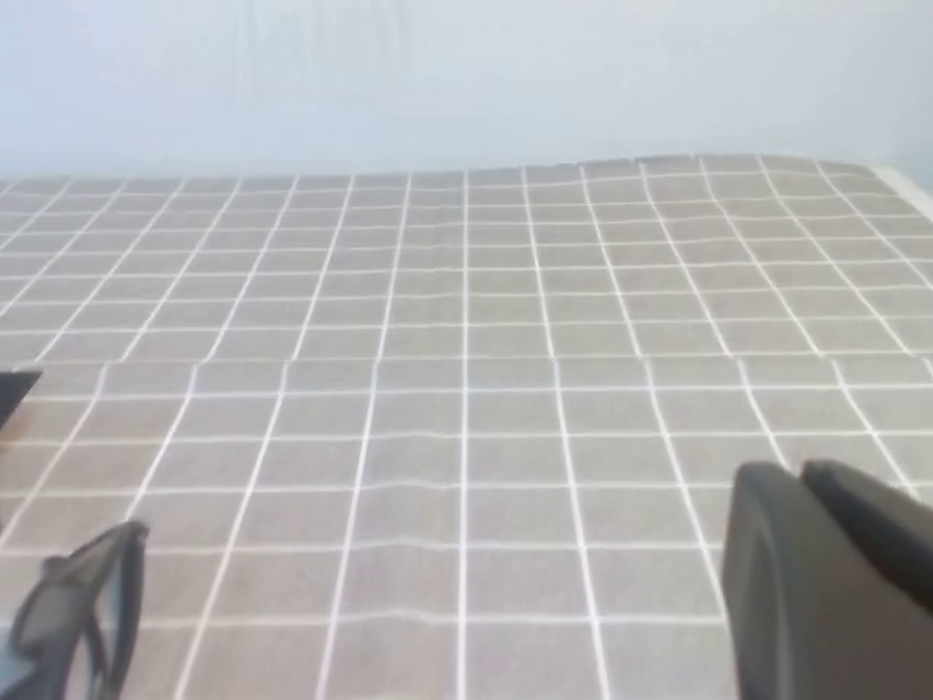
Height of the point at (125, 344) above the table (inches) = 0
